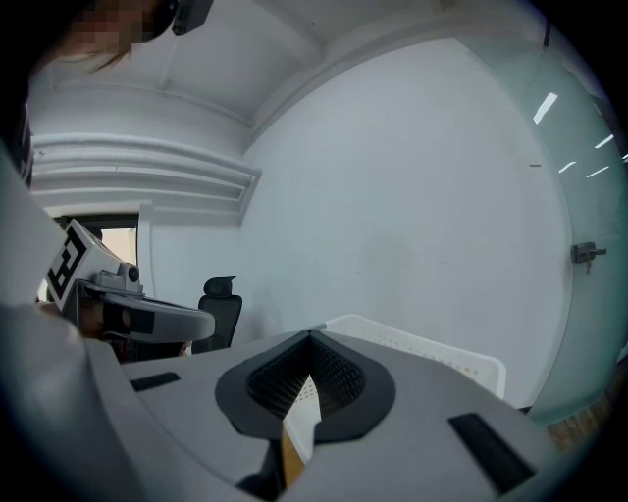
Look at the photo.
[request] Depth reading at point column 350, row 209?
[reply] 33.9 inches
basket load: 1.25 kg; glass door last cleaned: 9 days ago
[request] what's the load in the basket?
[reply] the basket load is 1.25 kg.
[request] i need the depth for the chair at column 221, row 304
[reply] 38.7 inches
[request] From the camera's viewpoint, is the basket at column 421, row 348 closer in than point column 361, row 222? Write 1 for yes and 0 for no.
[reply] 1
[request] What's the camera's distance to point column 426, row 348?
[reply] 9.4 inches
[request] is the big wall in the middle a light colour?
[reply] yes, the wall is plain white.
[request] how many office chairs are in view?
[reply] just one
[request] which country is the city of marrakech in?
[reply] marrakech is in morocco.
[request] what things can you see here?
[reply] i can see a gripper with dark textured jaws, a white basket, a black office chair, a second gripper device with a black and white marker, a frosted glass door and a white wall.
